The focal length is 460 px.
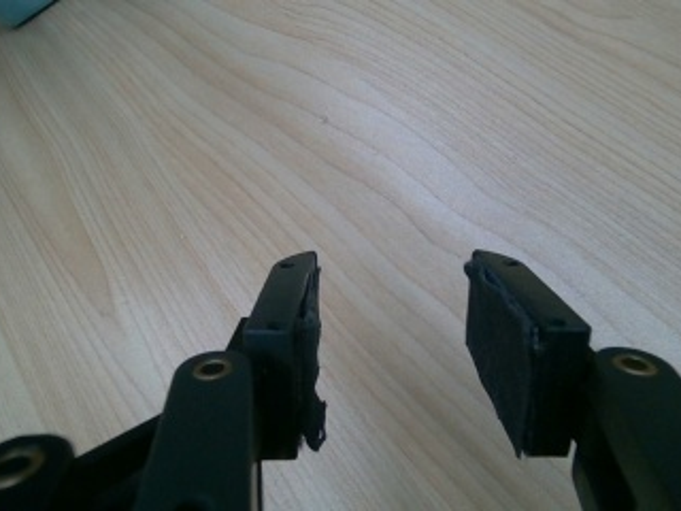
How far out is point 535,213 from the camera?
0.161 meters

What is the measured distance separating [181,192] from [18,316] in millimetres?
79

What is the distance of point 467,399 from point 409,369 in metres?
0.020

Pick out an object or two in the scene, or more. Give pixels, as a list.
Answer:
- basket [18, 11]

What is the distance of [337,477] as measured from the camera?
140mm

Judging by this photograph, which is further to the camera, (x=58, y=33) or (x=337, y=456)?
(x=58, y=33)

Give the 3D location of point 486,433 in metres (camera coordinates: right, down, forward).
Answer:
(0.044, 0.053, 0.137)

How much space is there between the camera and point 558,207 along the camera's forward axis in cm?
16.0

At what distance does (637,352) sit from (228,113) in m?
0.181

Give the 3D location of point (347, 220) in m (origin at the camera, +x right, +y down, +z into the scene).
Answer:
(0.003, -0.013, 0.173)

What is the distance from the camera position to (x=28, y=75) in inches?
9.34

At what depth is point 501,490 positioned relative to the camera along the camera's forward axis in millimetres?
131

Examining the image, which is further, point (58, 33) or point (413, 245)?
point (58, 33)

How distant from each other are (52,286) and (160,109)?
89 millimetres

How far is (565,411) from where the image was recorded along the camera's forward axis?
0.071 m

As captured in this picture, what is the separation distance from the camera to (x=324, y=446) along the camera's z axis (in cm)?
14.4

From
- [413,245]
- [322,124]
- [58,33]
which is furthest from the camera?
[58,33]

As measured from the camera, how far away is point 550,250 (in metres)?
0.155
